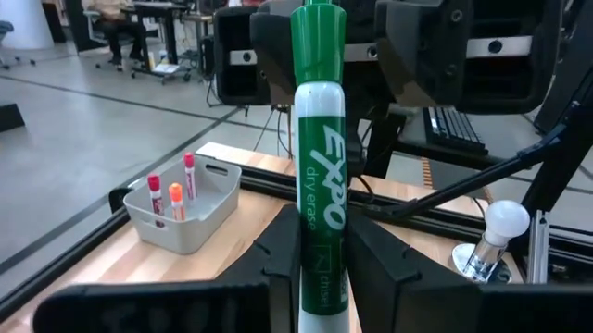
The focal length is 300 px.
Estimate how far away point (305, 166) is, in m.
0.10
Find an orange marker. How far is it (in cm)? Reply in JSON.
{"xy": [176, 190], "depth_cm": 47.5}
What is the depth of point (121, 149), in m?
2.51
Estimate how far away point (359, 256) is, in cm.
8.2
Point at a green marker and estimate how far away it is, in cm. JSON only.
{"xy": [318, 19], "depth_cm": 9.1}
